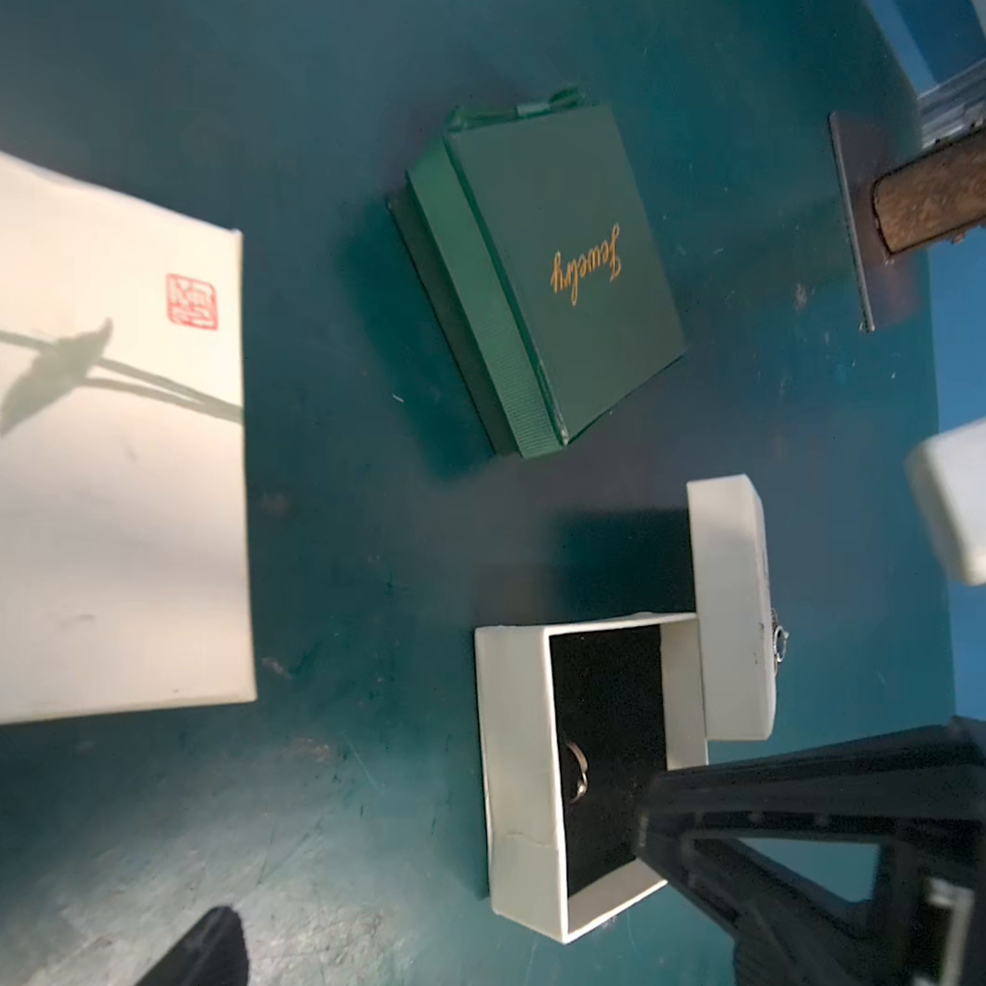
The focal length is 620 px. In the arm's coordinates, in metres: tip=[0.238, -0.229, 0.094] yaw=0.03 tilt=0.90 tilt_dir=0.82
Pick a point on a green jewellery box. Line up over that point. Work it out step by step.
Green jewellery box: pixel (518, 213)
Where the gripper would land: (276, 796)
Offset right in the picture ≈ 0.047 m
Offset up in the picture ≈ 0.149 m
Picture right, in the arm's axes = (cos(yaw), sin(yaw)) = (cos(0.03), sin(0.03)) = (1.000, 0.030)
Picture up, in the arm's axes = (-sin(yaw), cos(yaw)) = (-0.030, 1.000)
Move = offset right × picture right + offset up × picture up = 0.047 × (1.000, 0.030) + 0.149 × (-0.030, 1.000) = (0.043, 0.150) m
Goal = tip + move = (0.238, -0.229) + (0.043, 0.150) = (0.281, -0.079) m
Length of the move = √(0.043² + 0.150²) = 0.156 m
Already lined up (within 0.02 m)? 0.156 ≥ 0.02, so no
